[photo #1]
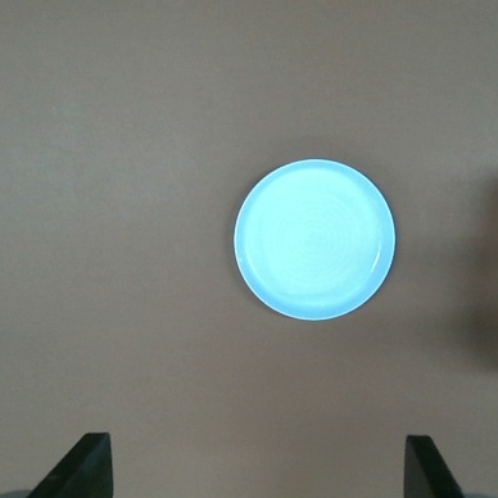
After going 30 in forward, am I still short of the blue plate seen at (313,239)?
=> no
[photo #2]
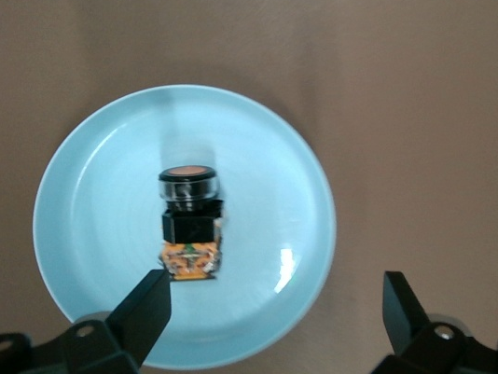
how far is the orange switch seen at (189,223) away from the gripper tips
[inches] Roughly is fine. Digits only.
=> 3
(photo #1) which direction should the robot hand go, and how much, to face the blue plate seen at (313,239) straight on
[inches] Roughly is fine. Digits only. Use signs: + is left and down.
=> -2, -3
